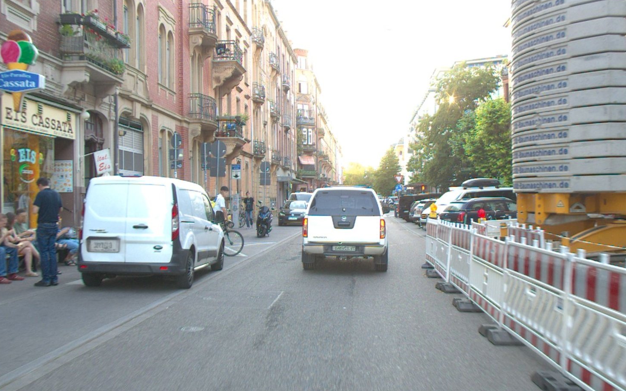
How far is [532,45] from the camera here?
40.6 feet

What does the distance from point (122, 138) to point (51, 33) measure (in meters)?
5.63

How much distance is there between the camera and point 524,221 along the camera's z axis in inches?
518

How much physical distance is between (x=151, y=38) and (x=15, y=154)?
7.65m

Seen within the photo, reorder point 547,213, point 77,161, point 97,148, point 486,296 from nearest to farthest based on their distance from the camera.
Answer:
1. point 486,296
2. point 547,213
3. point 77,161
4. point 97,148

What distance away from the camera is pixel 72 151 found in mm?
17294

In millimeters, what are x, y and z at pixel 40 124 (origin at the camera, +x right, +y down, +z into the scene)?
(-6037, -1508, 15477)

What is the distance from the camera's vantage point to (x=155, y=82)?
24.1 meters

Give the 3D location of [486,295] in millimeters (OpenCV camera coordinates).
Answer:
(2280, 1254, 9076)

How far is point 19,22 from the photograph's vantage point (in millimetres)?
14634

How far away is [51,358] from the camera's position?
6609mm

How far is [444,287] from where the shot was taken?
11904 mm

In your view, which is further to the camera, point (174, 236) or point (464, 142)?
point (464, 142)

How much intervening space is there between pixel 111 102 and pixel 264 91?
3211 cm

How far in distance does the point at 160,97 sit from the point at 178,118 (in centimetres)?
220

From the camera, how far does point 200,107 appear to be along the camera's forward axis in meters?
30.2

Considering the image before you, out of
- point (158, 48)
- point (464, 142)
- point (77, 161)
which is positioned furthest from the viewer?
point (464, 142)

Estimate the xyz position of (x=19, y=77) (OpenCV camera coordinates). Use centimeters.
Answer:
(-552, -211, 1309)

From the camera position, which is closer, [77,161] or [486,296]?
[486,296]

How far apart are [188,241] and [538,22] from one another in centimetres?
712

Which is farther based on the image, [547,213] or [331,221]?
[331,221]

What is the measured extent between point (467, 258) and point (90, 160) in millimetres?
12655

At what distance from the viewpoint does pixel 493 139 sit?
4765cm
